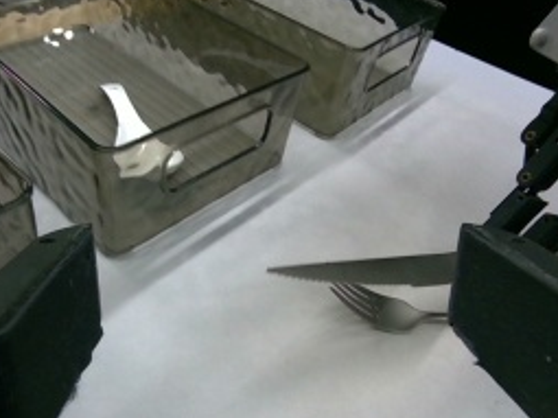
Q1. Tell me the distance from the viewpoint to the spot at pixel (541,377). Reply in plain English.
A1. Approximately 78 millimetres.

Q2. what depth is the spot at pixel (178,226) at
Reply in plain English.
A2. Close to 283 millimetres.

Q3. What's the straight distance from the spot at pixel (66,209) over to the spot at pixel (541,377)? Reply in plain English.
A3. Estimated: 250 millimetres.

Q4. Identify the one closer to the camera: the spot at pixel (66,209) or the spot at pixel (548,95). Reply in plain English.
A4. I'd say the spot at pixel (66,209).

